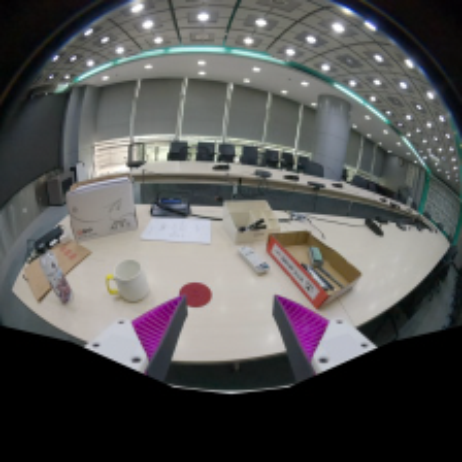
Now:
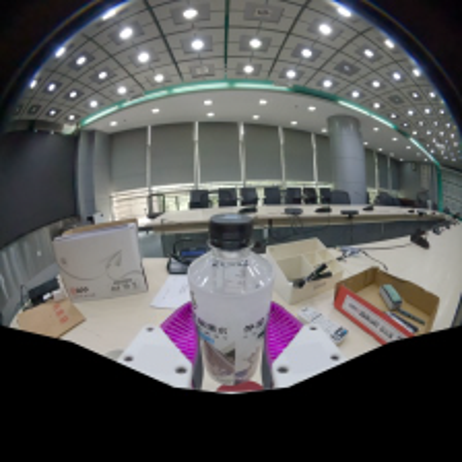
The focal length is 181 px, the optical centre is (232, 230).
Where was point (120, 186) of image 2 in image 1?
[103, 136]
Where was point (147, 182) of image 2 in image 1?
[130, 132]
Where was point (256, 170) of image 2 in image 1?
[238, 128]
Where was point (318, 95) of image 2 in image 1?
[314, 74]
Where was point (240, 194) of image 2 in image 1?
[218, 149]
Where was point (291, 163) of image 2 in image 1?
[274, 128]
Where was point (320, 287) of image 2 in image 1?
[259, 236]
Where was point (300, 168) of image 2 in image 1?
[282, 133]
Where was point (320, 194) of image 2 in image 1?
[297, 161]
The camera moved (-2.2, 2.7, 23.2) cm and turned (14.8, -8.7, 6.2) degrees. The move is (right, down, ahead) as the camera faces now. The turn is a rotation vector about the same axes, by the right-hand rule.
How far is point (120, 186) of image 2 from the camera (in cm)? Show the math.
Match in image 1: (103, 136)
Lens distortion: too large to triangulate
Depth by eye ≈ 447.3 cm
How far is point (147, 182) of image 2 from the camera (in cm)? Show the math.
Match in image 1: (130, 132)
Lens distortion: too large to triangulate
Depth by eye ≈ 465.9 cm
